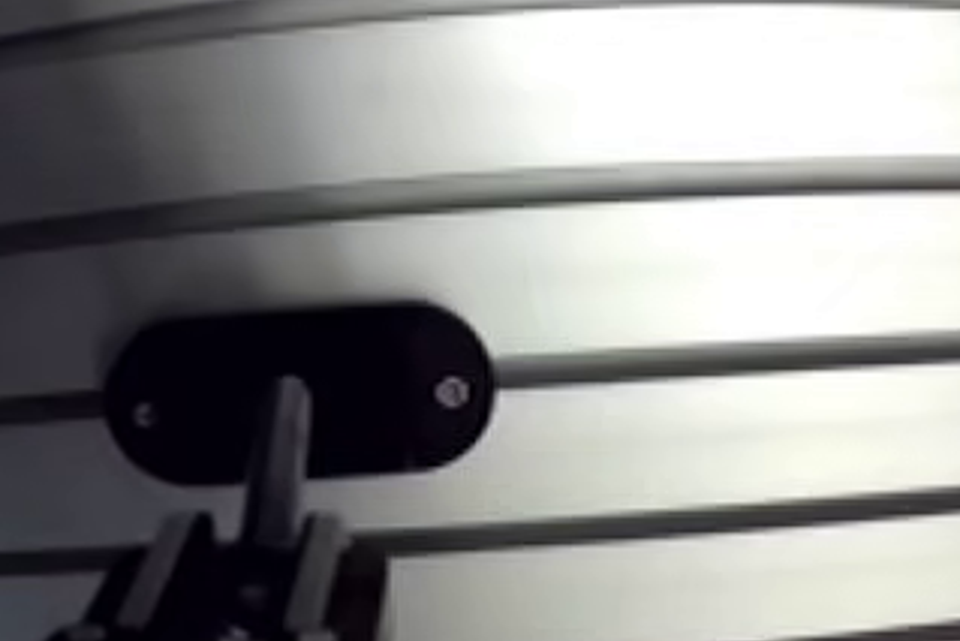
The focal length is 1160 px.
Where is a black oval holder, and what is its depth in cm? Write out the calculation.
Location: (395, 368)
Opposite edges: (103, 408), (493, 382)
Size in pixels = sqrt((493 - 103)^2 + (408 - 382)^2) = 391 px
Physical size: about 10.4 cm
Distance = focal length * physical size / size in pixels = 1160 * 10.4 / 391 = 30.9 cm
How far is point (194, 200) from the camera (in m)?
0.291
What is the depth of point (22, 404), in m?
0.315
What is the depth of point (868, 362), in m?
0.311
